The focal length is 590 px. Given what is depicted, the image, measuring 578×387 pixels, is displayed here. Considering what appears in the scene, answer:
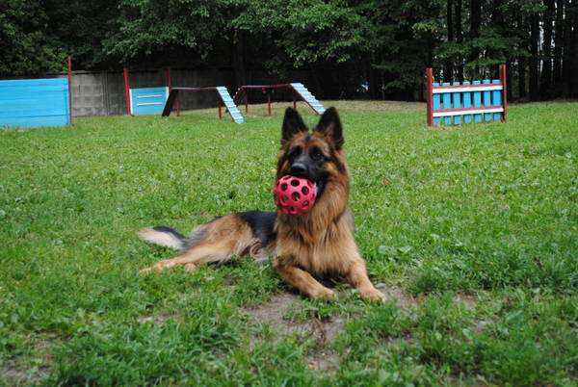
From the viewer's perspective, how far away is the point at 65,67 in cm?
3238

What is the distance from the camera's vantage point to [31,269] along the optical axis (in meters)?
4.72

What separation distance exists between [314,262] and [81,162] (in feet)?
26.9

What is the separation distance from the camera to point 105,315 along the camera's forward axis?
369 centimetres

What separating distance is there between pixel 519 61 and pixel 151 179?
29357mm

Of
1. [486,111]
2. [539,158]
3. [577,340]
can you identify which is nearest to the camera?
[577,340]

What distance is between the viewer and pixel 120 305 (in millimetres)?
3859

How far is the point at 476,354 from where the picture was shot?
3018mm

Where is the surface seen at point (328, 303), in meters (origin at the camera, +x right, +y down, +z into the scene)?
(0.27, 0.74, 3.94)

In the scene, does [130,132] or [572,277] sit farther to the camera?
[130,132]

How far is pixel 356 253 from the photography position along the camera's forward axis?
14.8 ft

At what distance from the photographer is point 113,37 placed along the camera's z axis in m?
31.3

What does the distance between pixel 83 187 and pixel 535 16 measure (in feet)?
87.4

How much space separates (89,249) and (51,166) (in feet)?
20.3

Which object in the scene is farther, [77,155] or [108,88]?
[108,88]

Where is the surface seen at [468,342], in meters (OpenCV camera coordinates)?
(0.96, 0.80, 3.14)

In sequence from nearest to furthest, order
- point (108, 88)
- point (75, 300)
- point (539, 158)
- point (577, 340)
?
point (577, 340), point (75, 300), point (539, 158), point (108, 88)

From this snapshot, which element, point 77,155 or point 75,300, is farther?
point 77,155

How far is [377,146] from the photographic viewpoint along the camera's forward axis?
37.9 feet

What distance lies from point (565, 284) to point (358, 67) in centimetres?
3232

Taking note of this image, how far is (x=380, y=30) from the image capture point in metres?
28.9

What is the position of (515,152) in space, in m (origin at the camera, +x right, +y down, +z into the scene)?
(3.83, -0.69, 9.91)

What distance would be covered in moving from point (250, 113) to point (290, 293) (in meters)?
20.7
